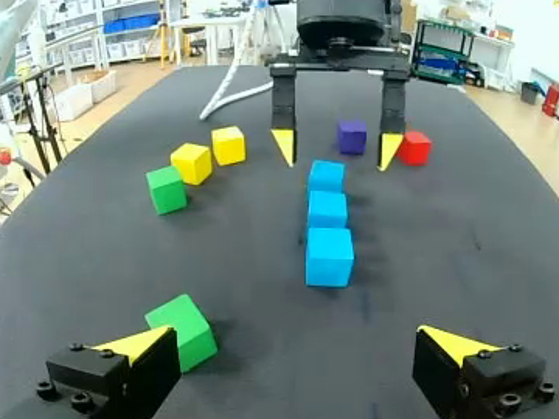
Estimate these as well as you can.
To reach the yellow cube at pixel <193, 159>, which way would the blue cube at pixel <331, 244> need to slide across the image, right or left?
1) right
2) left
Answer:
2) left
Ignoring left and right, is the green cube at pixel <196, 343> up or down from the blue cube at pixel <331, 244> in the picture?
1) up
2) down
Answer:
2) down
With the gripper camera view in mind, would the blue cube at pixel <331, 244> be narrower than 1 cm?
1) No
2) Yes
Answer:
1) No
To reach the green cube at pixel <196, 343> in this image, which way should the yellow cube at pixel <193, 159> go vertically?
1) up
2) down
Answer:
2) down
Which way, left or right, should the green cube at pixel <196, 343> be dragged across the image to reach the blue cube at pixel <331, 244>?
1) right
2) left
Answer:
1) right
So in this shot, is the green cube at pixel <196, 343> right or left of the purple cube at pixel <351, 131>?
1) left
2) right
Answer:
1) left
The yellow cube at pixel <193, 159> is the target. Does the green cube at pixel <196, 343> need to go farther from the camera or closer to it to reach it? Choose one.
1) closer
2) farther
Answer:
2) farther
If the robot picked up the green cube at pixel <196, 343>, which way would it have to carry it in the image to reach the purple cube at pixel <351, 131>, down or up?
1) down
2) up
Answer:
2) up
